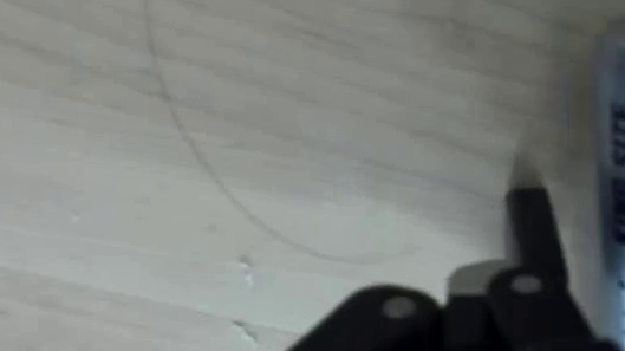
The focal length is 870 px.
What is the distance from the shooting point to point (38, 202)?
0.595 feet

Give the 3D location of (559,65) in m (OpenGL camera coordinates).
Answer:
(0.044, 0.020, -0.150)

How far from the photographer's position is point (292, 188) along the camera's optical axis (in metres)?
0.17

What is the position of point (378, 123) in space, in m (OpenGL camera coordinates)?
(0.012, 0.010, -0.161)

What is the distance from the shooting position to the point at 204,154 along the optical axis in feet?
0.56

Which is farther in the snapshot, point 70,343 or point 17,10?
point 70,343

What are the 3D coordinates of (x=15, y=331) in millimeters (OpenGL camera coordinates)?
(-61, -33, -199)

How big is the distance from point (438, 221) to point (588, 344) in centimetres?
7.0

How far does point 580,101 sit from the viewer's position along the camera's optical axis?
0.500 ft

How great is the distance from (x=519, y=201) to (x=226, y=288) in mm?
65

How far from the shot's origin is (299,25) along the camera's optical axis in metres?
0.15

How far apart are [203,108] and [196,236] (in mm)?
29

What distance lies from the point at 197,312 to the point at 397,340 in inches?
3.34

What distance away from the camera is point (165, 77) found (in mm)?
164

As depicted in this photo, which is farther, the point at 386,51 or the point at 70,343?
the point at 70,343

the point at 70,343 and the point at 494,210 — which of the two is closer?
the point at 494,210

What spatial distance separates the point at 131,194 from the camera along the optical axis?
0.581 ft

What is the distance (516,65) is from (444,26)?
15mm

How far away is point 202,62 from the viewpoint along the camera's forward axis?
0.16 m

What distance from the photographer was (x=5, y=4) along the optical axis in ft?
0.53

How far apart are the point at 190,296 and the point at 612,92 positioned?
0.10 meters
